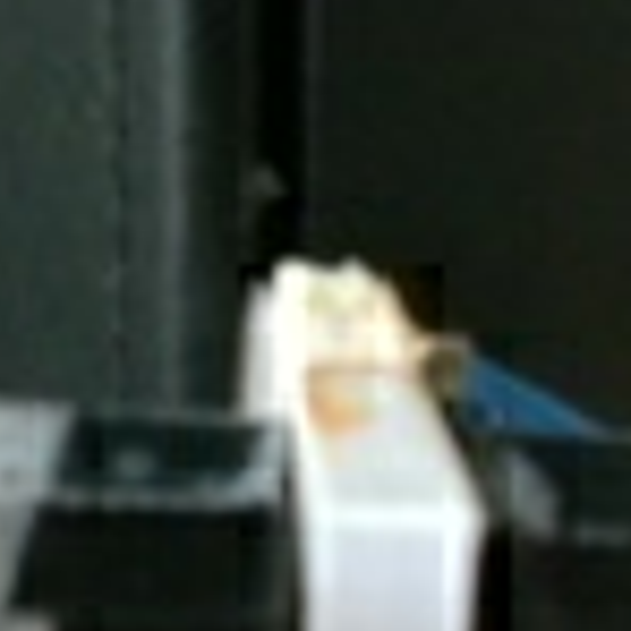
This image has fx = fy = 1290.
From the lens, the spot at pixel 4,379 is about 9.0 cm away.
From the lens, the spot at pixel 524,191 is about 8.0 cm away.
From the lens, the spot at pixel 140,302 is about 7.2 cm away.
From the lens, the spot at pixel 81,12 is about 7.2 cm away.
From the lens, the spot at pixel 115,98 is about 7.0 cm away.
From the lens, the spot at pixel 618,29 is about 8.1 cm away.
